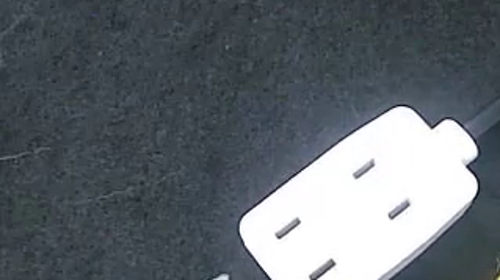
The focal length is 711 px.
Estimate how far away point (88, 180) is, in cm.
18.3
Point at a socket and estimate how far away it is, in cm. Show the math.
Location: (359, 215)
Opposite edges: (327, 152), (411, 261)
Size in the image = sqrt((411 - 327)^2 + (261 - 152)^2) = 138 px
Real size ≈ 3.0 cm
Distance = focal length * real size / size in the image = 711 * 3.0 / 138 = 15.5 cm
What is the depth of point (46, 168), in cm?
18.5
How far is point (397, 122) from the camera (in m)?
0.161
